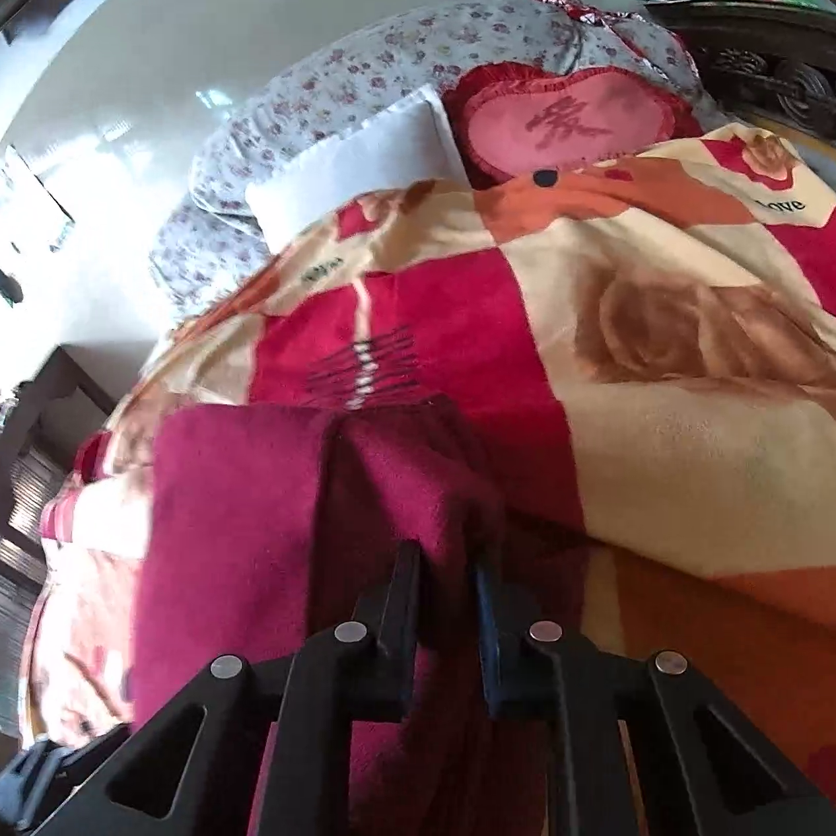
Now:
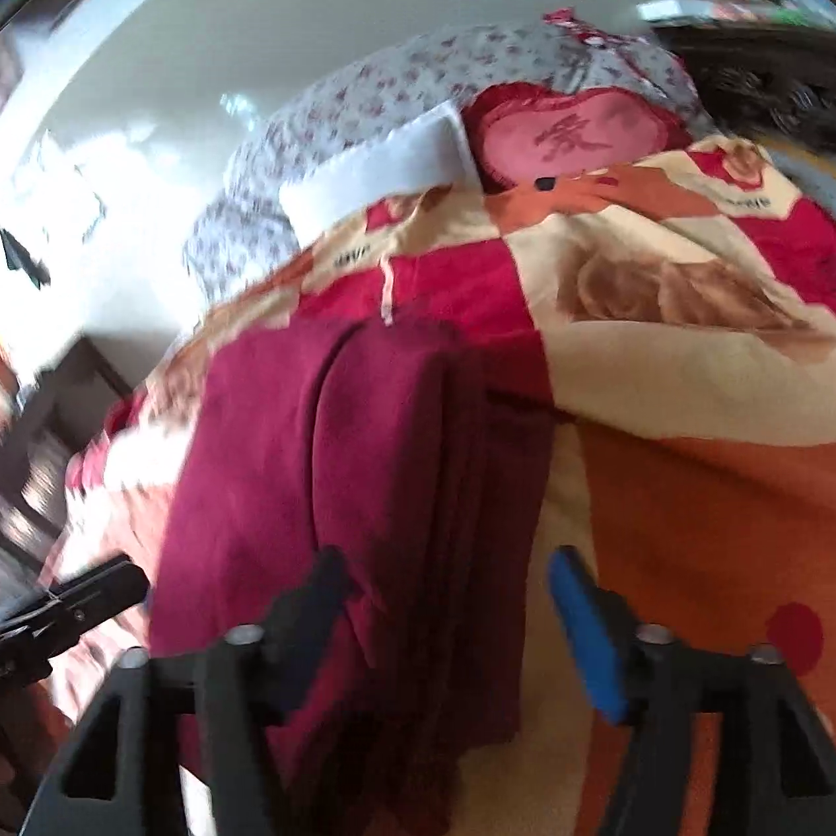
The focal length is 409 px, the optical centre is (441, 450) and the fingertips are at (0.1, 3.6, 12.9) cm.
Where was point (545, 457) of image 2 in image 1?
[576, 601]
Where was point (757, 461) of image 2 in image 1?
[824, 596]
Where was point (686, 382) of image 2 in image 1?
[749, 490]
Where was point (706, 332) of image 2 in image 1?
[765, 403]
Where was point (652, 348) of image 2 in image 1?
[709, 441]
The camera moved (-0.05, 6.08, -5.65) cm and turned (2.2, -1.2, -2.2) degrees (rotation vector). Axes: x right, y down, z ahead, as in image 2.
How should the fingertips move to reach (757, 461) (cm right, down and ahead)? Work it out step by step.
Match in image 1: (824, 596)
Lens distortion: too large to triangulate
Depth by eye ≈ 15.0 cm
Right of the camera ≈ 14.8 cm
Down from the camera ≈ 0.5 cm
From the fingertips = (right, down, depth) - fingertips = (14.8, 0.5, 15.0) - (0.1, 3.6, 12.9) = (14.7, -3.1, 2.1) cm
Would closing now pinch that exact spot? no
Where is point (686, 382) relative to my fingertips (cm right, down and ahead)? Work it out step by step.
Match in image 1: (749, 490)
Lens distortion: too large to triangulate
Depth by eye ≈ 18.2 cm
Right of the camera ≈ 12.7 cm
Down from the camera ≈ -3.6 cm
From the fingertips = (right, down, depth) - fingertips = (12.7, -3.6, 18.2) - (0.1, 3.6, 12.9) = (12.6, -7.2, 5.3) cm
Would closing now pinch that exact spot? no
